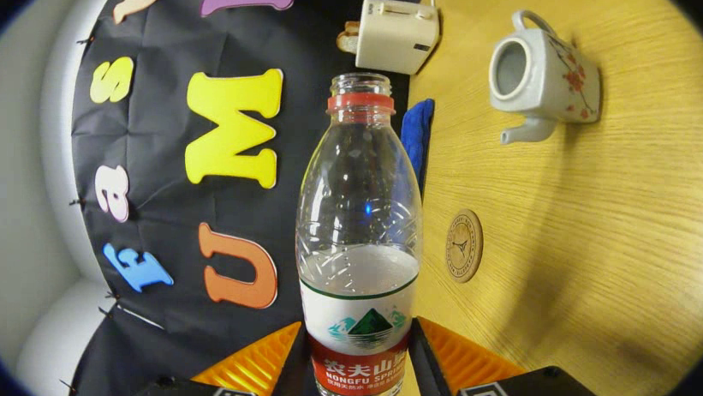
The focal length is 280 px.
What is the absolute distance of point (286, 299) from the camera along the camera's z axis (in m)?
0.75

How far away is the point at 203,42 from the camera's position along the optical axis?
0.60m

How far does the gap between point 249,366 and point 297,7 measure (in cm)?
83.9

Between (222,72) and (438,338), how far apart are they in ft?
2.55

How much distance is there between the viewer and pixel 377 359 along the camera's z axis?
0.11m

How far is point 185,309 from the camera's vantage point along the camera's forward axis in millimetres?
792

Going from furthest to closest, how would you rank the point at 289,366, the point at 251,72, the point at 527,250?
the point at 251,72
the point at 527,250
the point at 289,366

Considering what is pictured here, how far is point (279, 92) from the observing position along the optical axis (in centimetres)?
61.5

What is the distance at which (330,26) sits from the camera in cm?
58.2

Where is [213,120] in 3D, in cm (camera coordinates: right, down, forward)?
(-36.3, -23.4, 63.0)

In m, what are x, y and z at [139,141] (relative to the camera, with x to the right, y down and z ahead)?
(-0.692, -0.216, 0.676)

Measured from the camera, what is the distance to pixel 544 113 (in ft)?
0.39

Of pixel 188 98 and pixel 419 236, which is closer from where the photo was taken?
pixel 419 236

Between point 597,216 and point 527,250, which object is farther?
point 527,250

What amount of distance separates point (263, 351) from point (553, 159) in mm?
229

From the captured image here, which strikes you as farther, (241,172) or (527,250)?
(241,172)

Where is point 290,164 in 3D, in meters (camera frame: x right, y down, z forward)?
(-0.149, -0.095, 0.655)

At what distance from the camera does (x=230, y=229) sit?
71.6 cm

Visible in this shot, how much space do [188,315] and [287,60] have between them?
1.00 m

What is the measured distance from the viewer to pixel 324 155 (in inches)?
4.37

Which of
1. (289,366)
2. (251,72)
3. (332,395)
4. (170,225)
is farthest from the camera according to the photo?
(170,225)

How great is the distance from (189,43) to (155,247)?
77.9cm

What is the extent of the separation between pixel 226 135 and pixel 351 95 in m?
0.64
